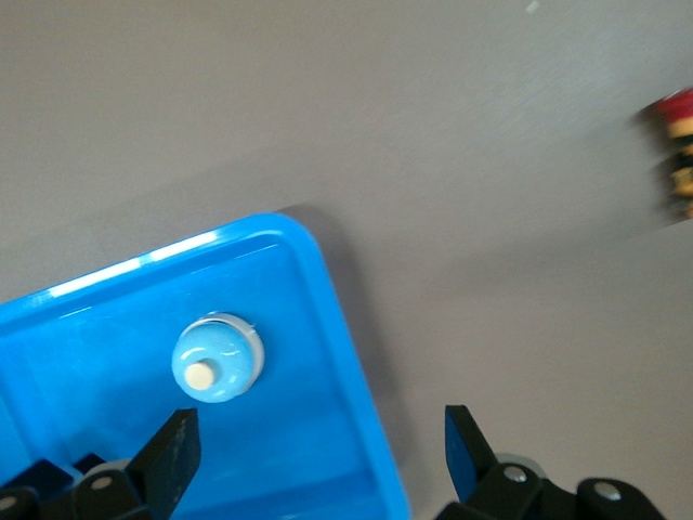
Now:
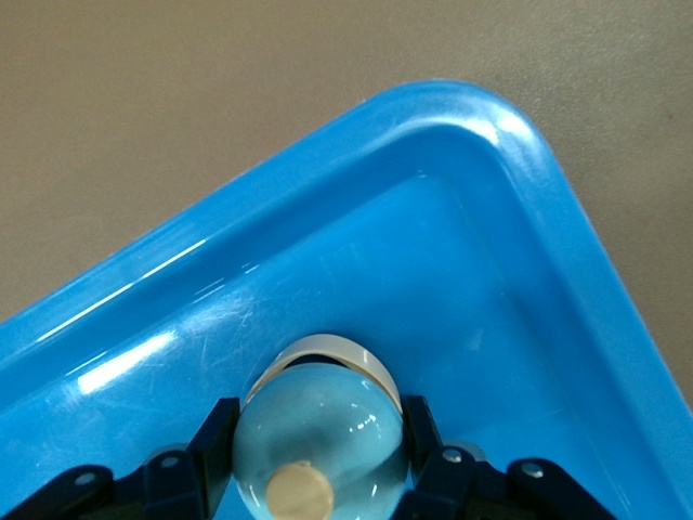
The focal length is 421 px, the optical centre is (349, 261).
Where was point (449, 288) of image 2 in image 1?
[287, 299]
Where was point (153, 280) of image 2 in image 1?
[144, 274]
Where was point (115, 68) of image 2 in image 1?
[138, 156]
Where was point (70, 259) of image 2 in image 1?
[102, 248]
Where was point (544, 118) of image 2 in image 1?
[343, 227]
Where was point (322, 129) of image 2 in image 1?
[226, 225]
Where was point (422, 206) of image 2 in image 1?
[279, 258]
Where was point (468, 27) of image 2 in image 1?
[314, 176]
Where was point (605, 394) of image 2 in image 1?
[335, 359]
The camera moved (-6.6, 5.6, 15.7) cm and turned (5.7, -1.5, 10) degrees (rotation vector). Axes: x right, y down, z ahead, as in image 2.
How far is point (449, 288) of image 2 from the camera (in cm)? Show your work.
Same point in image 1: (287, 299)
Lens distortion: small
Corrected for the turn = (287, 299) rotated by (-5.7, 1.5, -10) degrees = (309, 351)
Disparity in x = 309 - 449 = -140 px
Pixels from centre = 309 - 349 = -40 px
Depth = (focal length * move right - pixels from centre * move ahead) / disparity = (421 * (-6.6) - (-40) * 15.7) / (-140) = (-2778.6 - (-628)) / (-140) = -2150.6 / (-140) = 15.4 cm
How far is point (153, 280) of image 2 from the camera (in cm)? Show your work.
Same point in image 1: (144, 274)
Lens distortion: small
Corrected for the turn = (144, 274) rotated by (-5.7, 1.5, -10) degrees = (164, 350)
Disparity in y = 350 - 280 = 70 px
Pixels from centre = 350 - 261 = 89 px
Depth = (focal length * move down - pixels from centre * move ahead) / disparity = (421 * 5.6 - 89 * 15.7) / 70 = (2357.6 - 1397.3) / 70 = 960.3 / 70 = 13.7 cm
